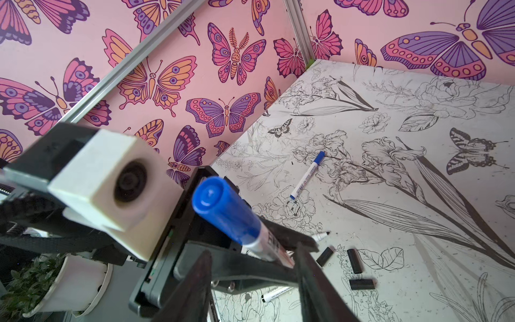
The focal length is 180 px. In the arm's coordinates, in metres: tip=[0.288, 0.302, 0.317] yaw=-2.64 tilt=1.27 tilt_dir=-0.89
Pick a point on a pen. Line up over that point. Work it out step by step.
Pen: at (317, 161)
Where the gripper would land: (259, 265)
Error right in the picture ≈ 0.030 m
Error up in the picture ≈ 0.273 m
Picture right, in the arm's axes = (cos(yaw), sin(yaw)) = (cos(-2.64), sin(-2.64)) = (-0.877, -0.481)
Picture up, in the arm's axes = (-sin(yaw), cos(yaw)) = (0.481, -0.877)
Move = error right × picture right + error up × picture up = 0.030 × (-0.877, -0.481) + 0.273 × (0.481, -0.877) = (0.105, -0.254) m
Target = tip + move = (0.288, 0.302) + (0.105, -0.254) = (0.393, 0.048) m
Length of the move = √(0.105² + (-0.254)²) = 0.275 m
Lined up before the move (within 0.02 m)? 0.275 ≥ 0.02, so no
